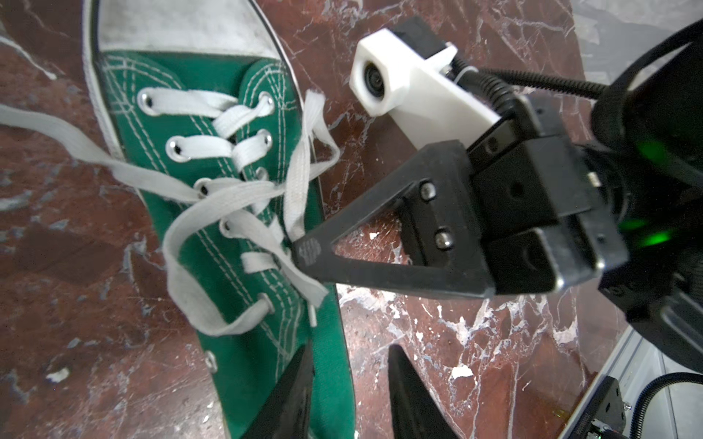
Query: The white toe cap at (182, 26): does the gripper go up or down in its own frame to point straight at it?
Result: Up
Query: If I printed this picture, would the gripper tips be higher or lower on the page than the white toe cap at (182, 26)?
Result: Lower
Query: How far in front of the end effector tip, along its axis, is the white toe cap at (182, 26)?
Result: 6.2 cm
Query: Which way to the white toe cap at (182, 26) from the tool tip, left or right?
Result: Left
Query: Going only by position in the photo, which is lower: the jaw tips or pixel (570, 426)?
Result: Pixel (570, 426)
